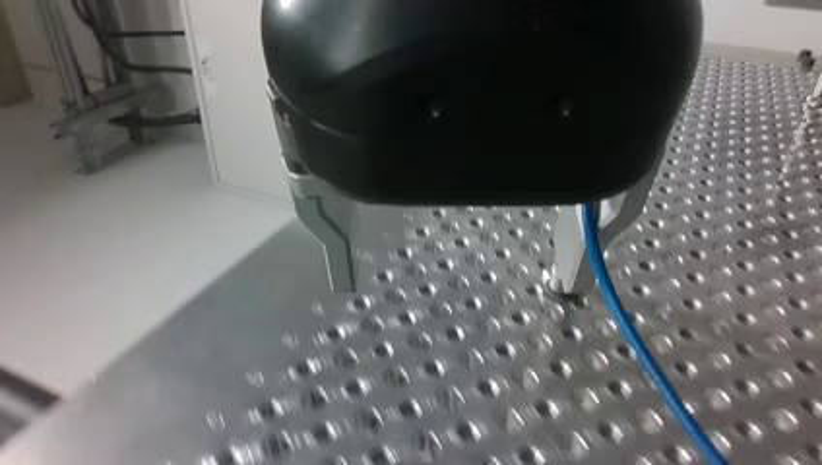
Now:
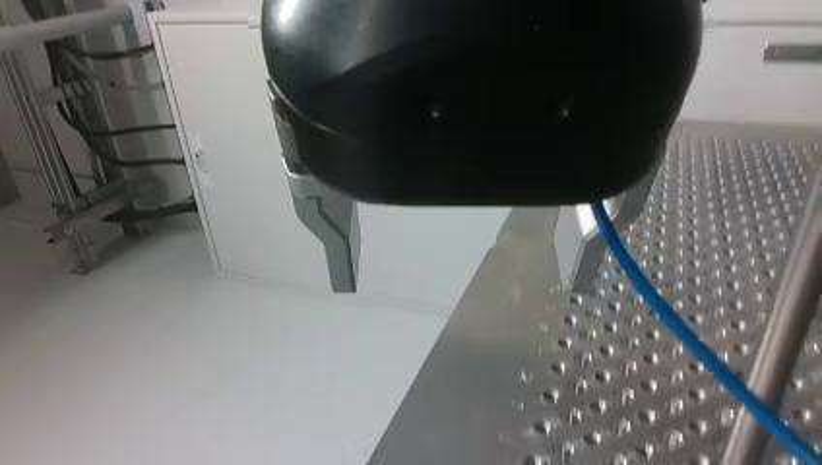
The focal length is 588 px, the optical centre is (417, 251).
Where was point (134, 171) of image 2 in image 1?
[144, 77]
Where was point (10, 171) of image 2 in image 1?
[24, 67]
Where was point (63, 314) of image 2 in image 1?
[63, 207]
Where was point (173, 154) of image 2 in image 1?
[182, 62]
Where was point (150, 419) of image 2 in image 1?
[136, 308]
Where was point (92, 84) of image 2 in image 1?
out of view
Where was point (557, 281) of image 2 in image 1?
hidden
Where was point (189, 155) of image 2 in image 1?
[195, 63]
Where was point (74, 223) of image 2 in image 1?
[81, 122]
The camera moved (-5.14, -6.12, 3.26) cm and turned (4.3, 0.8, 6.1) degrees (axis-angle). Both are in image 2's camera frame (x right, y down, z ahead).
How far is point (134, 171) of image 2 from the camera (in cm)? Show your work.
Match in image 1: (144, 77)
Lens distortion: small
With the camera's turn undone = (144, 77) rotated by (-4.3, -0.8, -6.1) degrees = (124, 153)
Disparity in y = 153 - 171 = -18 px
Pixels from centre = 153 - 251 = -98 px
Depth = (focal length × move down - pixels from centre × move ahead) / disparity = (588 × (-6.12) - (-98) × 3.26) / (-18) = (-3598.56 - (-319.48)) / (-18) = -3279.08 / (-18) = 182.2 cm
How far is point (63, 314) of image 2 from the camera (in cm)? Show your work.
Match in image 1: (63, 207)
Lens distortion: small
With the camera's turn undone = (63, 207) rotated by (-4.3, -0.8, -6.1) degrees = (52, 290)
Disparity in y = 290 - 314 = -24 px
Pixels from centre = 290 - 251 = 39 px
Depth = (focal length × move down - pixels from centre × move ahead) / disparity = (588 × (-6.12) - 39 × 3.26) / (-24) = (-3598.56 - 127.14) / (-24) = -3725.7 / (-24) = 155.2 cm
